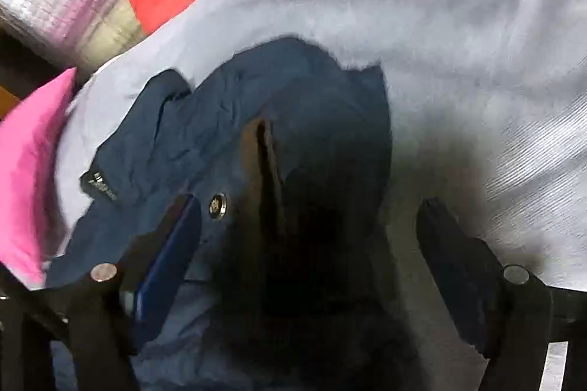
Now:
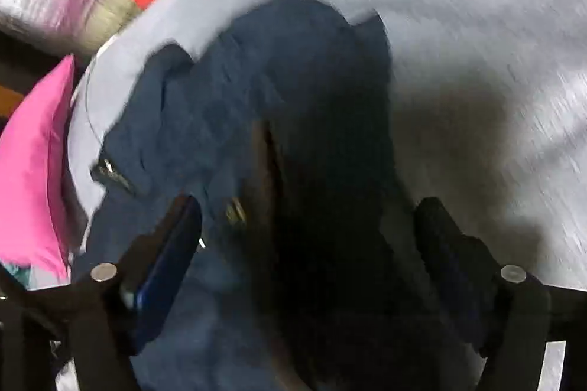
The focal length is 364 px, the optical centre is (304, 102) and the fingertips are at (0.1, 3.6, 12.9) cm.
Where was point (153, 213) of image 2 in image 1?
[139, 222]
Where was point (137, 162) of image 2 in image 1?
[126, 176]
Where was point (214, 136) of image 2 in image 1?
[206, 158]
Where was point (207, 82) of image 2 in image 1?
[203, 109]
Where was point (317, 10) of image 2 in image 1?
[315, 55]
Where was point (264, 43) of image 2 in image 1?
[262, 80]
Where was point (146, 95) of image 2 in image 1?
[142, 115]
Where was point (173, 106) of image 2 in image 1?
[168, 128]
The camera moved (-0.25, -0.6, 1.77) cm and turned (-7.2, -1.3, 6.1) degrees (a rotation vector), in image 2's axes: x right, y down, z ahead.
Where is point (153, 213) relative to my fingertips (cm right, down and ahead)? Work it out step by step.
Match in image 1: (139, 222)
Lens distortion: too large to triangulate
Estimated depth ~ 27.0 cm
Right of the camera ~ -12.4 cm
Down from the camera ~ 9.1 cm
From the fingertips = (right, down, depth) - fingertips = (-12.4, 9.1, 27.0) - (0.1, 3.6, 12.9) = (-12.5, 5.5, 14.1) cm
Between the fingers? no
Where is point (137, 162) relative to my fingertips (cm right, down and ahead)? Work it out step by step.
Match in image 1: (126, 176)
Lens distortion: too large to triangulate
Estimated depth ~ 30.6 cm
Right of the camera ~ -15.3 cm
Down from the camera ~ 5.5 cm
From the fingertips = (right, down, depth) - fingertips = (-15.3, 5.5, 30.6) - (0.1, 3.6, 12.9) = (-15.4, 1.9, 17.7) cm
Between the fingers? no
